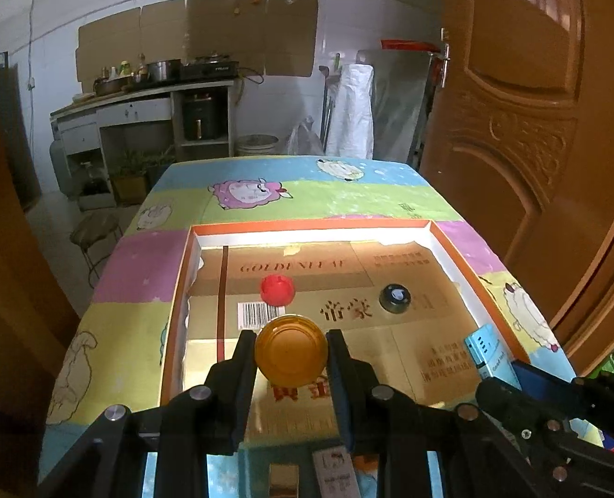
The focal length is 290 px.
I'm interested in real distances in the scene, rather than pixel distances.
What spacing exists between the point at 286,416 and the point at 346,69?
56.38 inches

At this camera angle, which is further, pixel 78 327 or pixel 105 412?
pixel 78 327

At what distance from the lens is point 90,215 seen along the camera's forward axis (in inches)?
40.47

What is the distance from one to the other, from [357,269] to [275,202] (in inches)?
7.00

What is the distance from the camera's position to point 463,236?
1.301ft

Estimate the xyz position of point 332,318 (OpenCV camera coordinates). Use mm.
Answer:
(23, 61, 247)

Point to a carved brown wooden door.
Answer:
[543,134]

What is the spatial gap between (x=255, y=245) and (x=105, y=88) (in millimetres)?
1705

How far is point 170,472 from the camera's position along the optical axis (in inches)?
1.66

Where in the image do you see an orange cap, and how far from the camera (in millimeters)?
(290, 354), 106 millimeters

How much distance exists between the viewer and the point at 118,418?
0.185ft

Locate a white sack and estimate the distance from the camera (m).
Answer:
[353, 110], 1.284 m

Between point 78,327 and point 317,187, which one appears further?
point 317,187

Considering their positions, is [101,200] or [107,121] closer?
[107,121]

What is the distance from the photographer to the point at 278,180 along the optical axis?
48.4 centimetres

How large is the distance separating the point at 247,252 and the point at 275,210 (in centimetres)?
10.6

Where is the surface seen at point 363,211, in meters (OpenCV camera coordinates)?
(0.083, -0.056, 0.414)

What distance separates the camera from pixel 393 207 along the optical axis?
1.459ft

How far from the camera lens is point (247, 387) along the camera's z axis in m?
0.086

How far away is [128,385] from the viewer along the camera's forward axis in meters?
0.176

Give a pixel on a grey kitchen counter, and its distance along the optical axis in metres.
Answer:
(141,110), 1.271 metres
